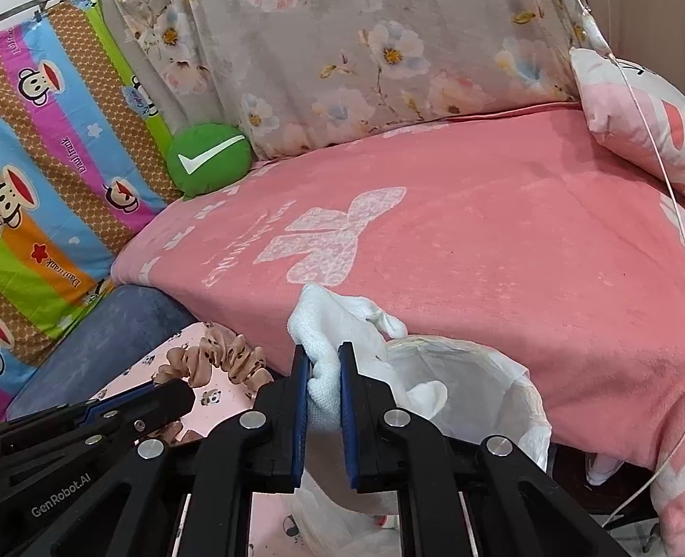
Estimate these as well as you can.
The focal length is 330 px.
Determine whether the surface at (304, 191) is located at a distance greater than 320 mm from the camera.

yes

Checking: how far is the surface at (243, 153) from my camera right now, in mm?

The camera is 1183 mm from the surface at (243, 153).

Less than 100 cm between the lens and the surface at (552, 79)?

yes

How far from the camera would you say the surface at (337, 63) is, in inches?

It's about 31.1 in away.

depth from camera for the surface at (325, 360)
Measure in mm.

114 mm from the camera.

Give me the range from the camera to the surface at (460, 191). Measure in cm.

50.3 cm or so.

